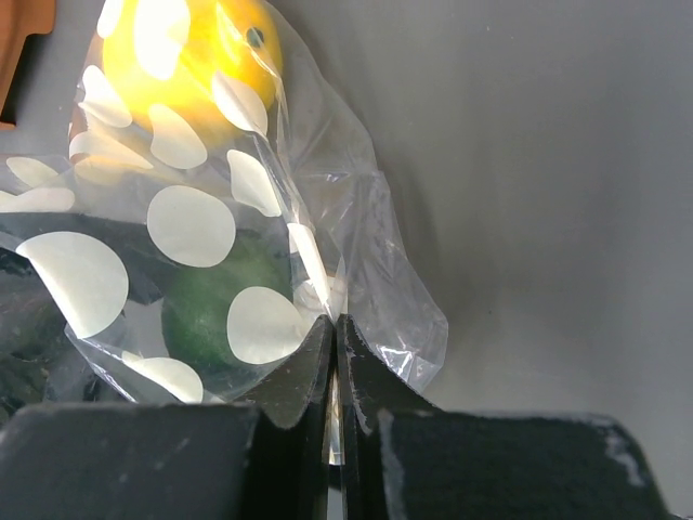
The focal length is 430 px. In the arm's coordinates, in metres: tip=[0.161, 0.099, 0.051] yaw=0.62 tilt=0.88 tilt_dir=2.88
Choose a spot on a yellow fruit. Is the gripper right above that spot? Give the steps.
Yellow fruit: pixel (167, 48)
Spot straight below the gripper: (380, 301)
Gap right in the picture: about -0.088 m
Gap up in the picture: about 0.101 m
Picture right, in the arm's axes = (cos(yaw), sin(yaw)) = (cos(0.62), sin(0.62)) = (0.814, 0.581)
Picture up, in the arm's axes = (-sin(yaw), cos(yaw)) = (-0.581, 0.814)
Move = gap right * picture right + gap up * picture up = -0.088 * (0.814, 0.581) + 0.101 * (-0.581, 0.814) = (-0.130, 0.031) m
Target = tip + move = (0.161, 0.099) + (-0.130, 0.031) = (0.031, 0.130) m
Distance to move = sqrt((-0.130)^2 + 0.031^2) = 0.134 m
Lined up (within 0.02 m)? 0.134 >= 0.02, so no
